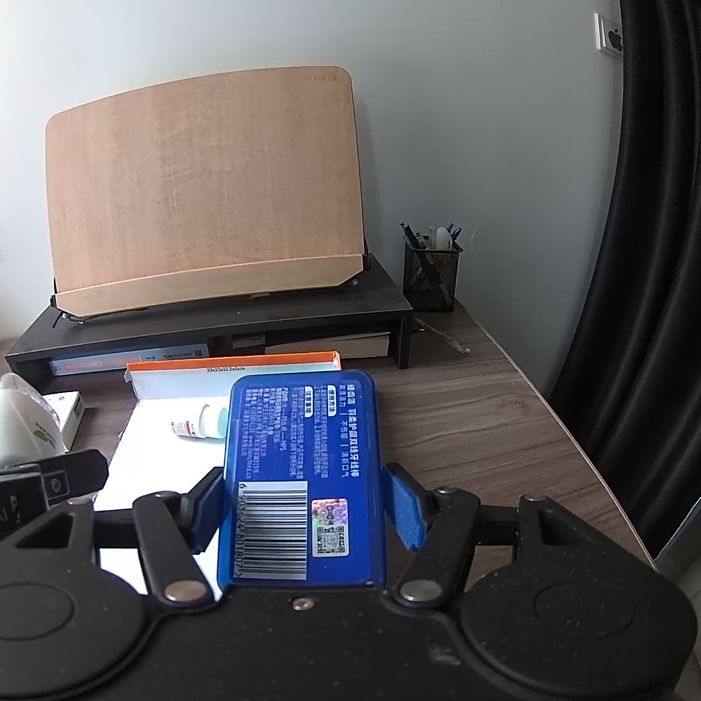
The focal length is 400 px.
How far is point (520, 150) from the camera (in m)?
0.50
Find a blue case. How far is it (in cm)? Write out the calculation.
Location: (301, 464)
Opposite edges: (223, 481), (382, 478)
Apparent size = √((382 - 223)² + (481 - 478)²) = 159 px
Actual size ≈ 5.1 cm
Distance from the camera = focal length × actual size / apparent size = 400 × 5.1 / 159 = 12.8 cm
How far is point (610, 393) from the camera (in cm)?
57.4
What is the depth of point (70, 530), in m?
0.08
